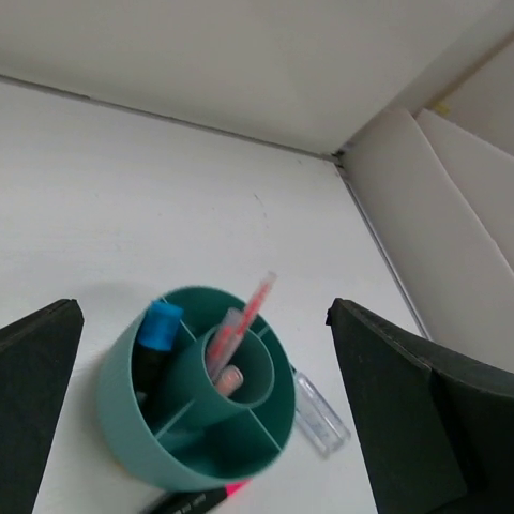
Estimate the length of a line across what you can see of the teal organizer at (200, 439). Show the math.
Real size ≈ 14.8 cm
Edge pixels: (195, 287), (195, 489)
Size in the image = 489 − 287 = 202 px
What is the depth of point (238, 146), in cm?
66.9
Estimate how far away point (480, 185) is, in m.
0.713
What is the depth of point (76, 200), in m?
0.437
